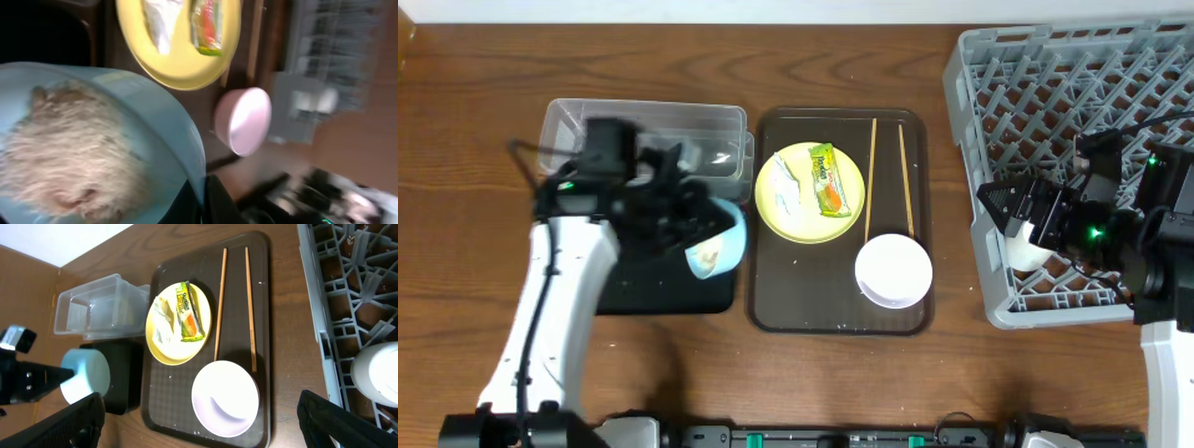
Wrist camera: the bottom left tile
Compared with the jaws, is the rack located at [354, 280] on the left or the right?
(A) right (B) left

A

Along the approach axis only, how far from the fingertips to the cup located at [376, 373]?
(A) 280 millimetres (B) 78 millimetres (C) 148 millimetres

B

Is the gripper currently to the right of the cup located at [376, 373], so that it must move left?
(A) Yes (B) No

B

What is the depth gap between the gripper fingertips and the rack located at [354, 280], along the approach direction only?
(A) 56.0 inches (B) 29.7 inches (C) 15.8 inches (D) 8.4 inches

D

